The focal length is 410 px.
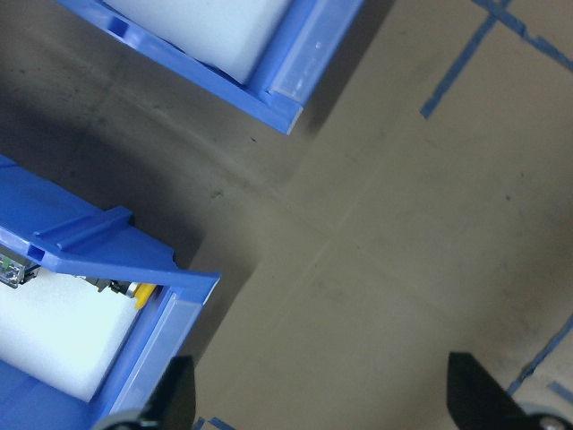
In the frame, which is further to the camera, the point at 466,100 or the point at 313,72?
the point at 466,100

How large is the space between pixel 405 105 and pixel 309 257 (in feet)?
0.544

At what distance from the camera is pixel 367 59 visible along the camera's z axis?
36.4cm

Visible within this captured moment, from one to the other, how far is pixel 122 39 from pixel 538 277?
1.324 feet

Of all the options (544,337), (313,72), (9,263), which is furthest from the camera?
(544,337)

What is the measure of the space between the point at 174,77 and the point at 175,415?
12.50 inches

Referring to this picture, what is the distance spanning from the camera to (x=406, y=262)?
39.8 cm

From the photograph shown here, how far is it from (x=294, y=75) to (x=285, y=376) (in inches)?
11.64

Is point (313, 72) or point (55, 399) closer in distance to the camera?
point (313, 72)

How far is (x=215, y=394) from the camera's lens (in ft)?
1.419

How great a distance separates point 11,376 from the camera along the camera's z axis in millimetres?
401

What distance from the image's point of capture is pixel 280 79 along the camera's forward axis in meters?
0.301

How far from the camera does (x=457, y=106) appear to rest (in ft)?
1.211

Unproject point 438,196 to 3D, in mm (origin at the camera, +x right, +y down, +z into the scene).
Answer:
(138, -16, 385)

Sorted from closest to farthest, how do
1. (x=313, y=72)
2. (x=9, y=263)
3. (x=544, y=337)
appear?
(x=313, y=72), (x=9, y=263), (x=544, y=337)

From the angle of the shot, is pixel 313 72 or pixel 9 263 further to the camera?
pixel 9 263

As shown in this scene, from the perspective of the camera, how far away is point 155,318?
1.144 feet

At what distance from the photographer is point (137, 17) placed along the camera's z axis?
13.77 inches

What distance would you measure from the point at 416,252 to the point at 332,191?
10.0 cm

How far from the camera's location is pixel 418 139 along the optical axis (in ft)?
1.233

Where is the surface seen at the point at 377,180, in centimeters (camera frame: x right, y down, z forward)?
(8.1, -3.1, 38.4)

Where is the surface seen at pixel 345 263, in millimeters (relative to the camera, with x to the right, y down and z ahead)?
(53, 48, 401)

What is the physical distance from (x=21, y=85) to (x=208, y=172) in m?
0.187
